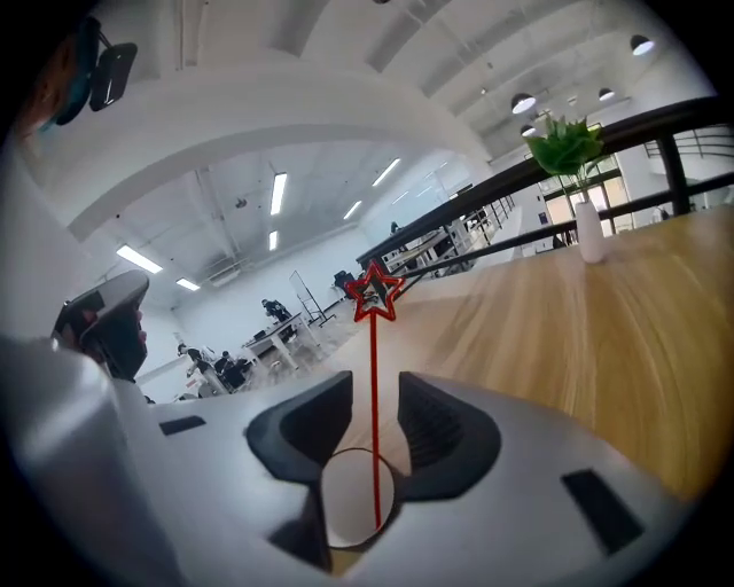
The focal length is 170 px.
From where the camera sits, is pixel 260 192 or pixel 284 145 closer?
pixel 284 145

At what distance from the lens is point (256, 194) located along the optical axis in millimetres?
3219

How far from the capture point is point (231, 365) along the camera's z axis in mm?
3374

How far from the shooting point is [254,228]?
14.287 ft

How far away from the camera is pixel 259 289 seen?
4962 mm

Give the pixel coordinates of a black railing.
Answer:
[641, 126]

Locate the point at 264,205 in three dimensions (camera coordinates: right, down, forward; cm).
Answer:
(-275.8, -211.7, 379.7)

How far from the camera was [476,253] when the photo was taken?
630 millimetres

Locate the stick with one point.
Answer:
(374, 378)

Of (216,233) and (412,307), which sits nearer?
(412,307)

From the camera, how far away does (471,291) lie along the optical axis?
437 millimetres

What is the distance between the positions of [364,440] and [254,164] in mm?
4027

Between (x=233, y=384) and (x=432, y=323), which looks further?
(x=233, y=384)

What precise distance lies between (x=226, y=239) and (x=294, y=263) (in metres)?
2.26

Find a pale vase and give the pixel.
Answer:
(587, 229)

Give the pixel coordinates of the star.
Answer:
(374, 294)

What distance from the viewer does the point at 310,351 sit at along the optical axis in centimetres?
314.3

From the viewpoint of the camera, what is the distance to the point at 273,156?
2.59m

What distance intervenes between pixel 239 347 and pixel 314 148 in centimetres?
578.3

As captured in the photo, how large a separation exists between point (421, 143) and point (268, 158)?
2782 mm

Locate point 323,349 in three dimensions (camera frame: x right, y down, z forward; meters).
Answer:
(-0.847, 1.091, 2.928)
